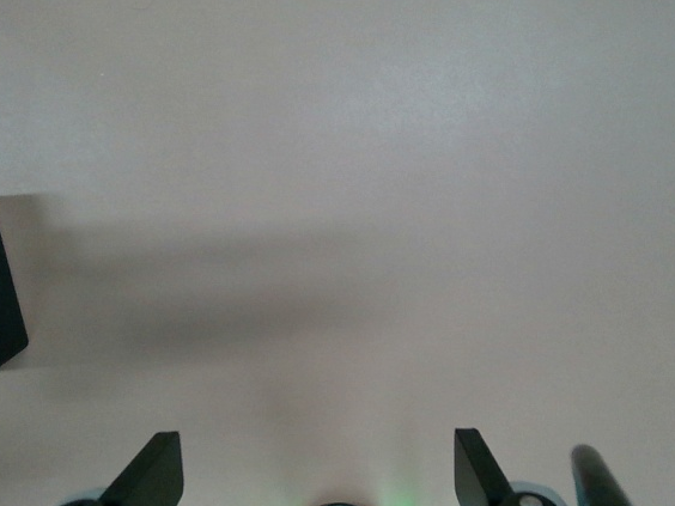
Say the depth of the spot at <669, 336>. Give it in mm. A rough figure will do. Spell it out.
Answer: Six hundred forty millimetres
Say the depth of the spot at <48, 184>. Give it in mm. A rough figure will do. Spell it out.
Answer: Six hundred forty-one millimetres
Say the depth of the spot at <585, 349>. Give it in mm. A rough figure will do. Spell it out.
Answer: Six hundred fifty millimetres
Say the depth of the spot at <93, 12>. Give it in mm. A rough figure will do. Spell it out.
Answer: Five hundred ninety-six millimetres
